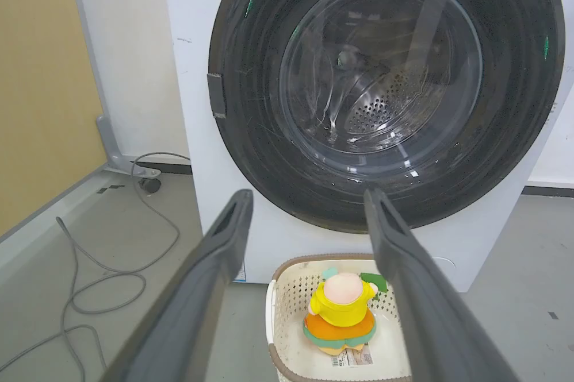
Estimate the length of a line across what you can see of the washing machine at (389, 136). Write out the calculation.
Actual span ≈ 61.3 cm
Opposite edges: (187, 136), (547, 136)
Span in pixels = 547 - 187 = 360 px
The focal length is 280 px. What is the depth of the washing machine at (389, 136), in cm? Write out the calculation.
Distance from the camera = focal length × actual span / span in pixels = 280 × 61.3 / 360 = 47.7 cm
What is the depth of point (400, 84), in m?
0.481
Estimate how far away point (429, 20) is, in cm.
41.0
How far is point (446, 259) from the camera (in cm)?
61.7
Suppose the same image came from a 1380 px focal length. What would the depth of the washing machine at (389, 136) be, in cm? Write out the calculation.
Distance from the camera = focal length × actual span / span in pixels = 1380 × 61.3 / 360 = 235.0 cm
